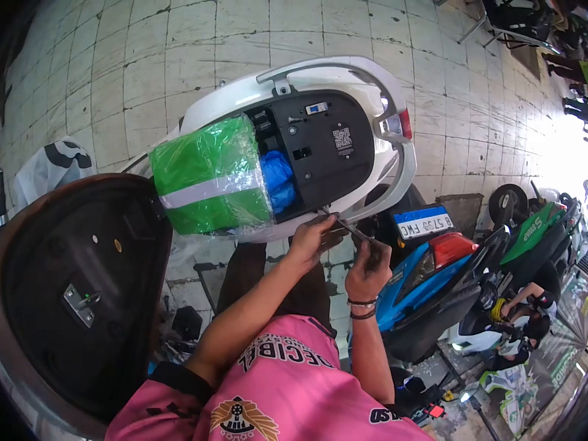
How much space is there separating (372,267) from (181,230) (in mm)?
468

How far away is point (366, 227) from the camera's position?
42.88 inches

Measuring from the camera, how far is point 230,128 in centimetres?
41.7

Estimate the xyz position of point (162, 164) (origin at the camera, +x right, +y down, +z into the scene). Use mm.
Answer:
(-292, -123, 430)

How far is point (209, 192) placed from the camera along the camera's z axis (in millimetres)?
473

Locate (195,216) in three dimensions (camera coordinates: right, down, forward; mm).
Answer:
(-236, -10, 504)

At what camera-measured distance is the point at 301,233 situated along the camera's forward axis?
0.457 metres

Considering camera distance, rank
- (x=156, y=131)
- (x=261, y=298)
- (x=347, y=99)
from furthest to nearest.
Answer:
(x=156, y=131), (x=347, y=99), (x=261, y=298)

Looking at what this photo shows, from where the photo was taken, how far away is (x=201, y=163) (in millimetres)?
446

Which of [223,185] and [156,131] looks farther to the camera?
[156,131]

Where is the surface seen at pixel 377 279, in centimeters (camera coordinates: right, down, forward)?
(15.3, 10.9, 38.9)

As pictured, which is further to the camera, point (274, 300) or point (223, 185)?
point (223, 185)

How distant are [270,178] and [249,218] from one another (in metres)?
0.101

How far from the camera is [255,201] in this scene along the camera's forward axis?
0.491m

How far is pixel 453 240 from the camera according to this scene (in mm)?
617

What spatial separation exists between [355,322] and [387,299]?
0.475 m

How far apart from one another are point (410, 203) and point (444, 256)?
1.052 ft

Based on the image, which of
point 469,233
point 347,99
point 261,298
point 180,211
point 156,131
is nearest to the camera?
point 261,298

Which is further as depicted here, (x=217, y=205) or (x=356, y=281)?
(x=217, y=205)

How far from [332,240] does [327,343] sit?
241 millimetres

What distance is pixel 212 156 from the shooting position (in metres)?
0.440

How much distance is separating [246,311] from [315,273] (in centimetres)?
40.3

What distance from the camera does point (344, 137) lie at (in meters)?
0.459
